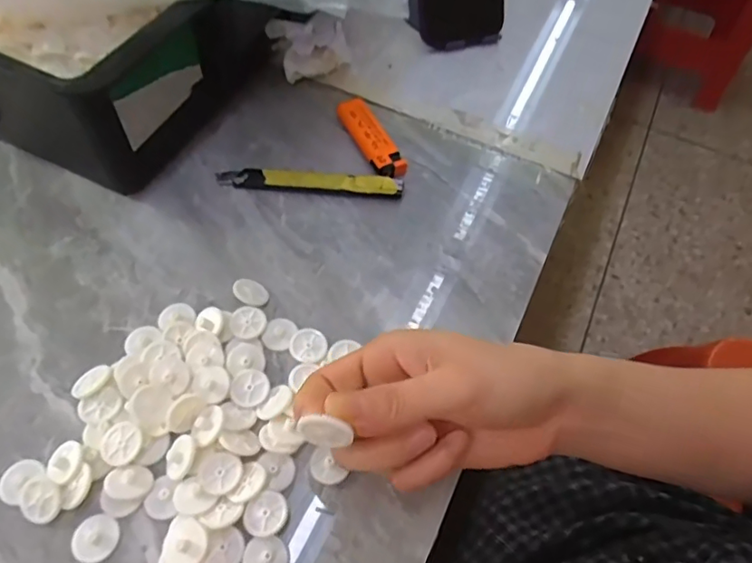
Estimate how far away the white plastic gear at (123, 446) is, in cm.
28.2
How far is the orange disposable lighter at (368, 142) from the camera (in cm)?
42.2
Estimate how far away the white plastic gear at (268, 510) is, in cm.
26.9
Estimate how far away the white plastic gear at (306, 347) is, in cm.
32.5
